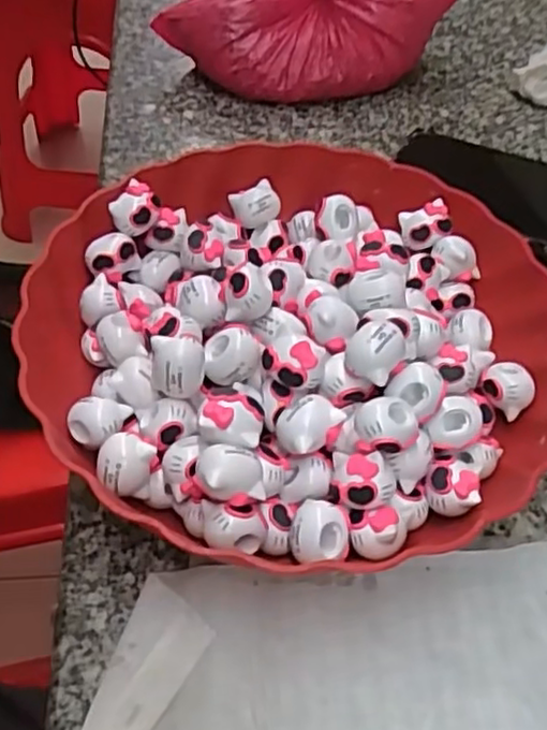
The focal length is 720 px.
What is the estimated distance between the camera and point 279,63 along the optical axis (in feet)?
1.692

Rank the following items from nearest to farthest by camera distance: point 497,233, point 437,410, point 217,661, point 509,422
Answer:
point 217,661 → point 437,410 → point 509,422 → point 497,233

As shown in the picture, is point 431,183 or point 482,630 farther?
point 431,183

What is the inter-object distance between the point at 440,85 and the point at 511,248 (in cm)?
24.6

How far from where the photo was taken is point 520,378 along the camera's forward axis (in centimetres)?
32.8

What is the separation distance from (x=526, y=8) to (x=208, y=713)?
654mm

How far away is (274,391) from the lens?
30.2cm

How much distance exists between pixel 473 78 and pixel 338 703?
48.5 cm

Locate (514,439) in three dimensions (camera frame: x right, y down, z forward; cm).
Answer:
(10.7, 3.3, 32.7)

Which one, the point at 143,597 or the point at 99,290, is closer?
the point at 143,597

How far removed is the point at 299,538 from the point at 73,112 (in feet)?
6.238

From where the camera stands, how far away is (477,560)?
0.995ft

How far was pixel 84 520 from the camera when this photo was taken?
0.307m

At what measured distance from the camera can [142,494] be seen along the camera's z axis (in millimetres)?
286

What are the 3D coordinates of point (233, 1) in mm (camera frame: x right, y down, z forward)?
(-28, -251, 504)

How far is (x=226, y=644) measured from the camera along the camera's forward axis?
275 mm

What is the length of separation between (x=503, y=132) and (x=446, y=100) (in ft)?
0.170

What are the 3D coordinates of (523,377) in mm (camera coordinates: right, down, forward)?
(112, 6, 329)

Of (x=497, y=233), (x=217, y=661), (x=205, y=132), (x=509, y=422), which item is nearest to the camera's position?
(x=217, y=661)

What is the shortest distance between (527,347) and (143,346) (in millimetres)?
183

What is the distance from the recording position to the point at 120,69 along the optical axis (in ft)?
1.809

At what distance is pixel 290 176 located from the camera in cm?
41.2

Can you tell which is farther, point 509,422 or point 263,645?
point 509,422
